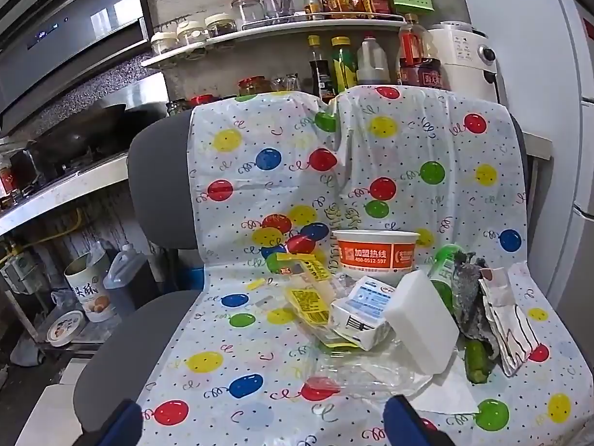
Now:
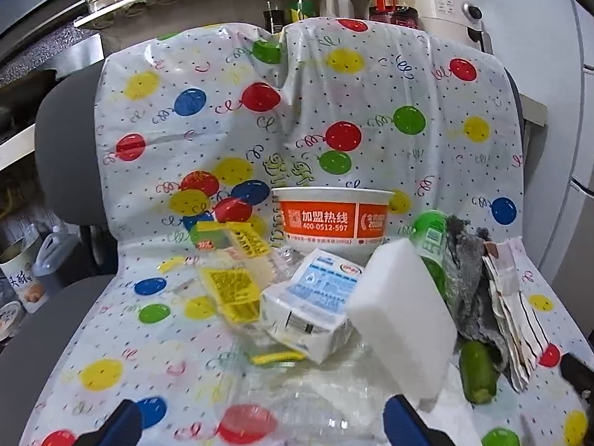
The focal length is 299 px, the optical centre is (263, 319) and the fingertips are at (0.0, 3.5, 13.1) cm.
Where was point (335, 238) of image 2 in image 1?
[377, 268]
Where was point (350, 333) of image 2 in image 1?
[388, 331]
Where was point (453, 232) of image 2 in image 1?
[459, 263]
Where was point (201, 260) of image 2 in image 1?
[274, 281]
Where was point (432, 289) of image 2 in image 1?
[440, 303]
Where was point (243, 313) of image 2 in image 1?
[316, 318]
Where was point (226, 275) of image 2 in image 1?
[302, 292]
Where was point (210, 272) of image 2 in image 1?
[291, 290]
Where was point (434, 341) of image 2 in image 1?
[442, 338]
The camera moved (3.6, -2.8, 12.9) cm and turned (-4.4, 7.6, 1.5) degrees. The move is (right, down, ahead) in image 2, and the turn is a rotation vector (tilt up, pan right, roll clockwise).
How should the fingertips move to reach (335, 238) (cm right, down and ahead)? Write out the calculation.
In image 1: (377, 268)
Lens distortion: small
Corrected for the turn = (377, 268) rotated by (4.4, -7.6, -1.5) degrees = (333, 244)
Disparity in y = 244 − 238 = 6 px, too small to triangulate
Depth by eye ≈ 28.8 cm
Right of the camera ≈ 7.3 cm
Down from the camera ≈ -8.3 cm
From the fingertips = (right, down, depth) − fingertips = (7.3, -8.3, 28.8) − (0.0, 3.5, 13.1) = (7.3, -11.8, 15.7) cm
Is that point where the fingertips would close? no
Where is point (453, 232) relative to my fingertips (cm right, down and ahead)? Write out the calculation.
In image 1: (459, 263)
Lens distortion: too large to triangulate
Depth by eye ≈ 23.4 cm
Right of the camera ≈ 18.2 cm
Down from the camera ≈ -8.3 cm
From the fingertips = (right, down, depth) − fingertips = (18.2, -8.3, 23.4) − (0.0, 3.5, 13.1) = (18.2, -11.8, 10.3) cm
Is that point where the fingertips would close? no
